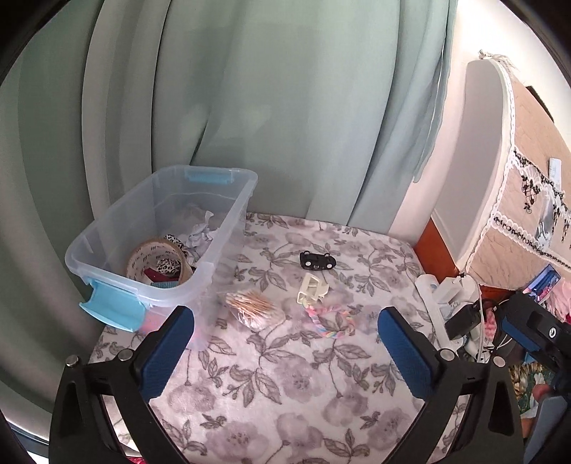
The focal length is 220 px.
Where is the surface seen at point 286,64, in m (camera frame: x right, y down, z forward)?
(0.006, -0.315, 0.287)

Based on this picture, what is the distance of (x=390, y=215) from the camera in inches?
20.41

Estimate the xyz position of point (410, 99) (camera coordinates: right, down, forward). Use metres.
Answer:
(0.240, -0.278, 0.295)

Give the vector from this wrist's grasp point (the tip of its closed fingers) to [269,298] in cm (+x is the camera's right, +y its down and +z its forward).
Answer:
(-2.3, 5.0, 21.6)

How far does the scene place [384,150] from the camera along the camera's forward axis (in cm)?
38.9

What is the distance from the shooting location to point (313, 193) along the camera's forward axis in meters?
0.487

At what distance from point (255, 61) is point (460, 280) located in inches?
21.89

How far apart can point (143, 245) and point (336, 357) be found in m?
0.300

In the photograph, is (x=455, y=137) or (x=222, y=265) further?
(x=455, y=137)

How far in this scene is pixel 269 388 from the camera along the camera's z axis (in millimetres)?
241

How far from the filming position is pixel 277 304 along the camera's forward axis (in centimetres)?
35.2

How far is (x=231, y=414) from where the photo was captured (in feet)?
0.673

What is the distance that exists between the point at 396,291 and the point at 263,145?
0.395 m

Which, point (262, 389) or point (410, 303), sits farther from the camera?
point (410, 303)

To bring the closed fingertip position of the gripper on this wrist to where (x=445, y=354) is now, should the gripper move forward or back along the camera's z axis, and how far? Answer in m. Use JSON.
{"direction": "back", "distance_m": 0.071}

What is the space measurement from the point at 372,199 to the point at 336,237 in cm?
12.7

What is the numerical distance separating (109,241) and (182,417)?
259mm

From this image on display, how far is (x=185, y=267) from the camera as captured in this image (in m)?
0.230

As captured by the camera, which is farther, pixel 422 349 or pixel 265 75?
pixel 265 75

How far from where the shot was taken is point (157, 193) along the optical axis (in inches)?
14.38

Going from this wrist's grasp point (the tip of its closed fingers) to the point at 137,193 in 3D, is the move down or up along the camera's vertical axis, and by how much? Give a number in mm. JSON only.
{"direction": "up", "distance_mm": 123}

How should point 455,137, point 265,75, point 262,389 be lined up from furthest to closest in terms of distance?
point 455,137, point 265,75, point 262,389

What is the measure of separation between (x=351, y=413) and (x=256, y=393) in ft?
0.425

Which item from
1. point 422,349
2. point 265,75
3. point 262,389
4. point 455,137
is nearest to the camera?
point 422,349

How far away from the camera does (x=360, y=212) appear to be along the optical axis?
508 mm

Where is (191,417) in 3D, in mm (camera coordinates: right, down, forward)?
(-114, 212, 191)

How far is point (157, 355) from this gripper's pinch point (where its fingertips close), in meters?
0.080
